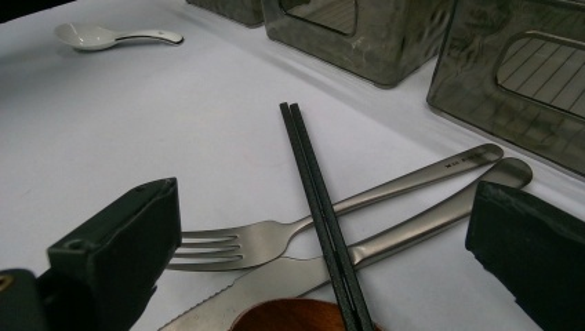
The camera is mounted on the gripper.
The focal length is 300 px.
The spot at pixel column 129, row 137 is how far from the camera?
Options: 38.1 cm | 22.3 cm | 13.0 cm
22.3 cm
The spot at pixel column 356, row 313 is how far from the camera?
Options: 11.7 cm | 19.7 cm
11.7 cm
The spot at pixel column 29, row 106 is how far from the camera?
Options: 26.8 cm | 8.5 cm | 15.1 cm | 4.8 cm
26.8 cm
